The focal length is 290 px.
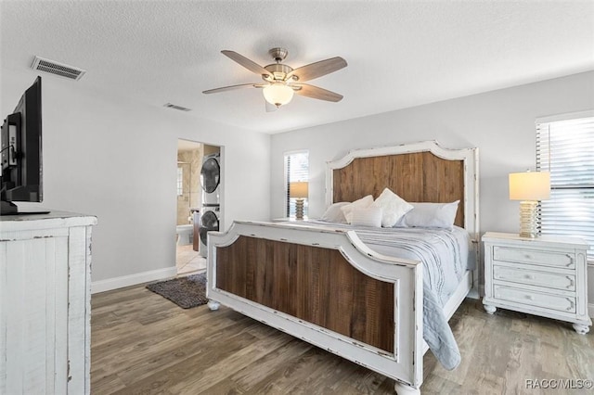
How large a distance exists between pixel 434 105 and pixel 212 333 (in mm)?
3711

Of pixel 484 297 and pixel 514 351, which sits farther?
pixel 484 297

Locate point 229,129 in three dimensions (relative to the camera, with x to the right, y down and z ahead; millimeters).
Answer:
(-1158, -1174, 4969)

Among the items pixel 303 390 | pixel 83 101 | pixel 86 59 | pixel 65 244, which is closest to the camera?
pixel 65 244

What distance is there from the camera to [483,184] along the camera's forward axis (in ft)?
11.2

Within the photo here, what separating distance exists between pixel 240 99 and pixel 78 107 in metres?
1.85

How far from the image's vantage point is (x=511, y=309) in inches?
110

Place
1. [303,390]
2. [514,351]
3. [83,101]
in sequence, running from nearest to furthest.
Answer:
[303,390]
[514,351]
[83,101]

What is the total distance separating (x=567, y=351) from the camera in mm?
2188

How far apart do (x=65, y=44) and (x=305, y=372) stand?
3.13m

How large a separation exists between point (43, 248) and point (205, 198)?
448 cm

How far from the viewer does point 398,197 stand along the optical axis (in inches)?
150

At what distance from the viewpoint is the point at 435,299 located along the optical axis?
173 centimetres

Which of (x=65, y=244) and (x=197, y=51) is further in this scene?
(x=197, y=51)

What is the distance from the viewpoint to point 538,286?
266cm

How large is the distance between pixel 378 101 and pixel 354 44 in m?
1.54

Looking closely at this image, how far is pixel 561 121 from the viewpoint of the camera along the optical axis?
300 cm

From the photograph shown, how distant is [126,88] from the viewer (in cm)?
335

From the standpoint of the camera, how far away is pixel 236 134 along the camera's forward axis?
16.7ft

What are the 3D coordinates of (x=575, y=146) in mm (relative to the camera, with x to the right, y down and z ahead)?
(2836, -514, 2936)

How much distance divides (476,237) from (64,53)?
4571mm

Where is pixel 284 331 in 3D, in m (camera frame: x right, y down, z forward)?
(-0.10, 1.05, 2.27)
